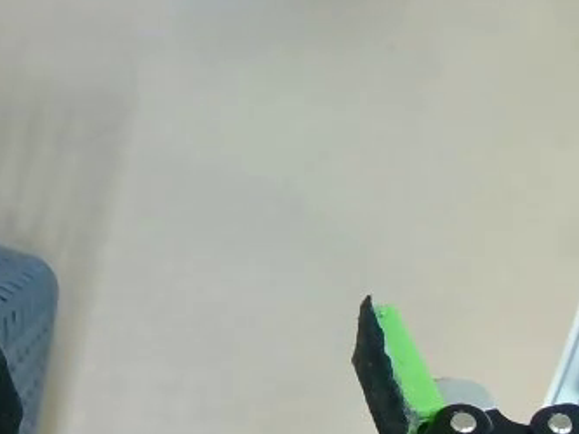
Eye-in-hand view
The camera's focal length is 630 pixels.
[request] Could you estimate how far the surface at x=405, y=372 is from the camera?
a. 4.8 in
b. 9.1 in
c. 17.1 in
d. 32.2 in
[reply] a. 4.8 in
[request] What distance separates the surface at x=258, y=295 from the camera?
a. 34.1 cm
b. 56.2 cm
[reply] a. 34.1 cm
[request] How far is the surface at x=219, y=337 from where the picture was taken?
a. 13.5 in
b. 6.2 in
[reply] a. 13.5 in
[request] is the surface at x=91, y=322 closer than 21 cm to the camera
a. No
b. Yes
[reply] a. No
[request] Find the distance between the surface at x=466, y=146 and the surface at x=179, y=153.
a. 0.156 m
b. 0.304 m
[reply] a. 0.156 m
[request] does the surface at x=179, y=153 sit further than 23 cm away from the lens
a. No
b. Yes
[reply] b. Yes
